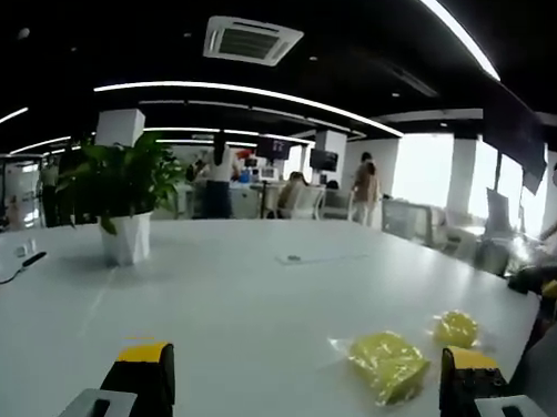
Q: Determine whether the white table at (241, 304) is positioned farther from the camera than point (302, 133).
A: no
Q: Which sits in front relative to the camera, the squarish block at (387, 362) or the potted plant at (124, 199)?
A: squarish block
Q: Kindly provide the distance between the white table at (241, 304) and the potted plant at (124, 199). Give it in metres. Leave out the unit.
A: 0.370
